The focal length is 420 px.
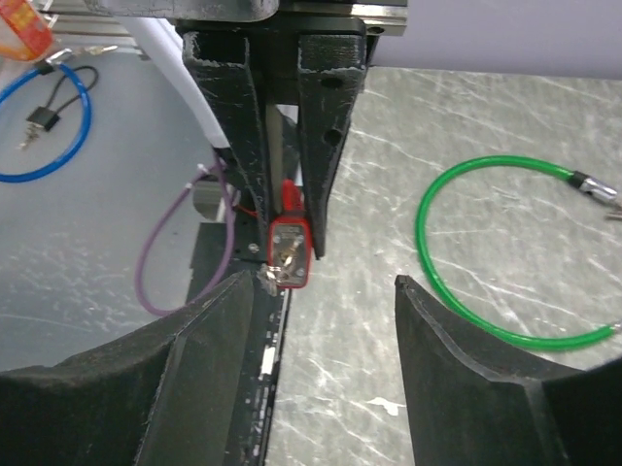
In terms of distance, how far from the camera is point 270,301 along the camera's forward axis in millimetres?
518

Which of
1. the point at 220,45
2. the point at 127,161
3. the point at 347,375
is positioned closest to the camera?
the point at 220,45

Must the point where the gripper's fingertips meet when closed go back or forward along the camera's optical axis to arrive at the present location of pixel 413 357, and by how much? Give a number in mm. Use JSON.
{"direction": "back", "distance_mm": 43}

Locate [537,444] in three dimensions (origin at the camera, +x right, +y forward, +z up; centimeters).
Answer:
(2.6, 4.7, -2.4)

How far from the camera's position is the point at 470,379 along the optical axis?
0.061m

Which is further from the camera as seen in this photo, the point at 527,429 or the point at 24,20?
the point at 24,20

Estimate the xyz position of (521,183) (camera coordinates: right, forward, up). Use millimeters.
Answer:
(289, 559, 69)

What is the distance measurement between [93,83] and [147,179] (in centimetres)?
22.6

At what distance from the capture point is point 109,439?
0.198 ft

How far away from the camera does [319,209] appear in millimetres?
200

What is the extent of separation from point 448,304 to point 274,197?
1.185 feet

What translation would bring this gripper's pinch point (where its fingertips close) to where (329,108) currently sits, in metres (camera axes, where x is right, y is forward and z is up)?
(0.003, 0.005, 0.064)

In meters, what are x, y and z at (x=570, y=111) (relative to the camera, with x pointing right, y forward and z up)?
(0.391, 0.605, 0.183)

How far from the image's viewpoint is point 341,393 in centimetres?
46.6

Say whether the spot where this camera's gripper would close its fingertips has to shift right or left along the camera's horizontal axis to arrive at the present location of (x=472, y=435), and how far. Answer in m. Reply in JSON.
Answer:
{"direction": "right", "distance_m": 0.020}

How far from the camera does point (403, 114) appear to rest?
0.629 metres

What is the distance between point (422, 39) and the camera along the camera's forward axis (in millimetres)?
654

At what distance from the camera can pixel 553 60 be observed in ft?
2.141

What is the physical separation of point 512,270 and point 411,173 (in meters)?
0.185

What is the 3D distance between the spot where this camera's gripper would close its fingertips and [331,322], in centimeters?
36.4

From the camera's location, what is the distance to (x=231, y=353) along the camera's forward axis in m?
0.122

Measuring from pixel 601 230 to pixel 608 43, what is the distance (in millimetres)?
313

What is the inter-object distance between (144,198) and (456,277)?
0.430 metres

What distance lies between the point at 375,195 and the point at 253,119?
423 millimetres

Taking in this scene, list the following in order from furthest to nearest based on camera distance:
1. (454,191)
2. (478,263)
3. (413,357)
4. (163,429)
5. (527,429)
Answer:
1. (454,191)
2. (478,263)
3. (413,357)
4. (163,429)
5. (527,429)

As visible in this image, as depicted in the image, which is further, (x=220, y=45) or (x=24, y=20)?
(x=24, y=20)
